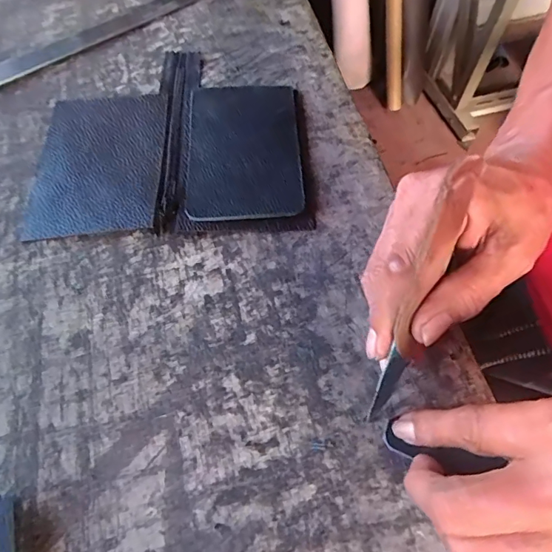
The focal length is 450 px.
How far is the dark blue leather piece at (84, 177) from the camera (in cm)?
32.6
